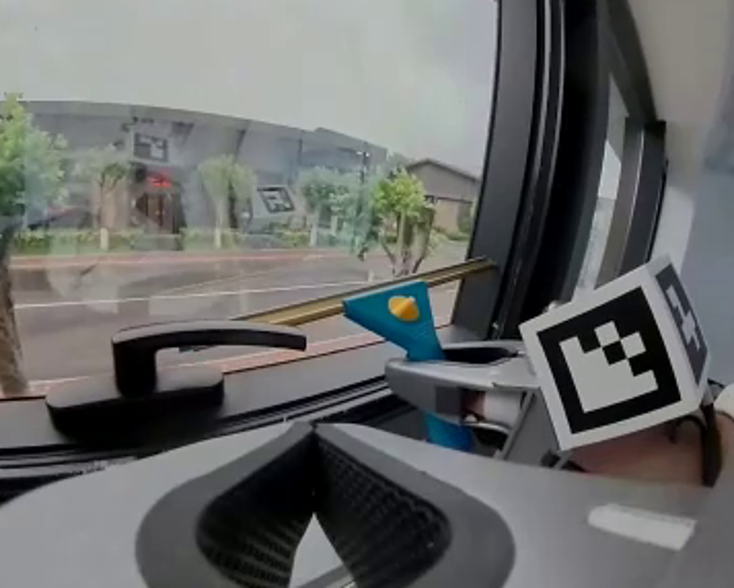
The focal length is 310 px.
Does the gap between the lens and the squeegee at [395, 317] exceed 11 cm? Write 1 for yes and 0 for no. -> 1
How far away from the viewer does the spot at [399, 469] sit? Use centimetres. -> 7.8 cm
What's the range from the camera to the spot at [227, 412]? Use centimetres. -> 20.1 cm
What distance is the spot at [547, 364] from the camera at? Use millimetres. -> 140 mm
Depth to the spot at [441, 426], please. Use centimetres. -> 22.1 cm
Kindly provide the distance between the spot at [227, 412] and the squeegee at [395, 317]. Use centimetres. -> 14.6 cm
